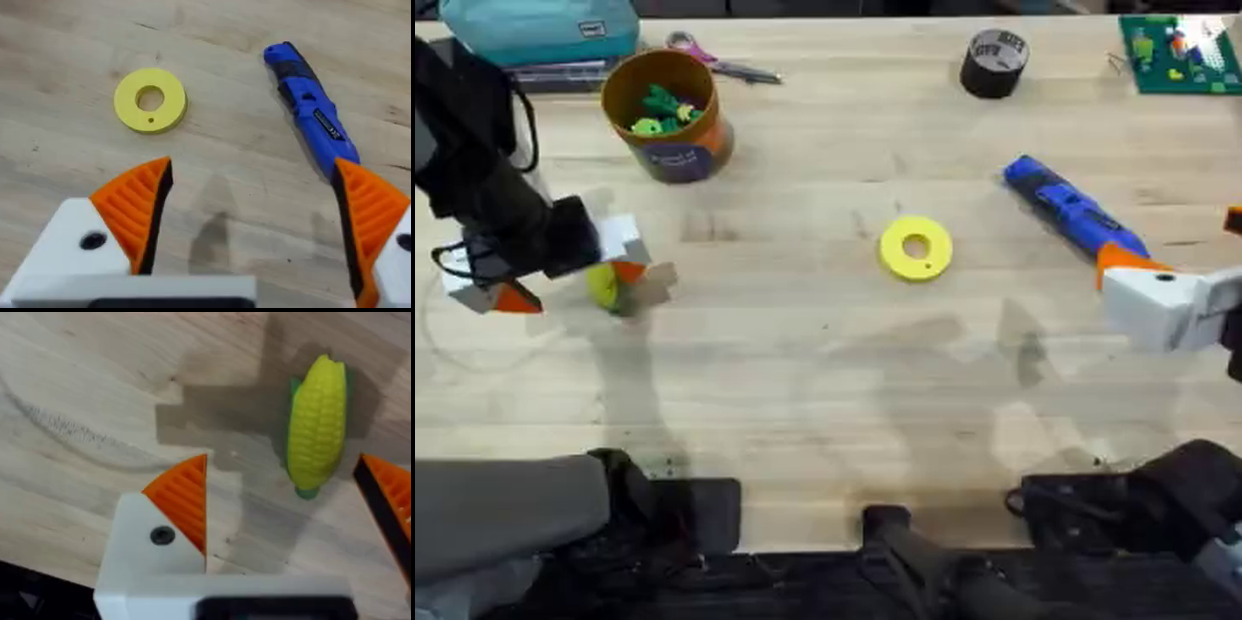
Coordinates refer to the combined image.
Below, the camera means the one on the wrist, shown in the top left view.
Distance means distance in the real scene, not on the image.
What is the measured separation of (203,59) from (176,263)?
0.270 meters

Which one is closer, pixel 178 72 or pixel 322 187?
pixel 322 187

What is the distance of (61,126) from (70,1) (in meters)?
0.192

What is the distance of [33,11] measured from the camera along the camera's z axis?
49.8 cm

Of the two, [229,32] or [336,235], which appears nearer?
[336,235]

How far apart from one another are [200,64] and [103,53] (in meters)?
0.134

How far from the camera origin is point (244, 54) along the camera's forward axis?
0.468 meters

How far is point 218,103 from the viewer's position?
0.449m

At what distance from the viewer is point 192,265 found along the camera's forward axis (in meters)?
0.395

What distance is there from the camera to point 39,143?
0.443 m

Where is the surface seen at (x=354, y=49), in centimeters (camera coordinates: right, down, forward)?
(21.7, -15.3, 46.4)

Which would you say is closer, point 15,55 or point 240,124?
point 240,124

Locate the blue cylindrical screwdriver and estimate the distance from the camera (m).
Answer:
[309, 110], 0.366 m

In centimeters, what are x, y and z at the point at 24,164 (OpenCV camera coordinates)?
(-22.0, 1.3, 43.7)

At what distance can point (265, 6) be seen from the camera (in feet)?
1.605

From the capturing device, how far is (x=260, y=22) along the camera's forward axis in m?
0.481

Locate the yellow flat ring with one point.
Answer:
[148,100]

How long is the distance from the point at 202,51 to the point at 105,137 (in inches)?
6.91

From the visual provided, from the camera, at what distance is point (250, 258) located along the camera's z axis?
0.394 m
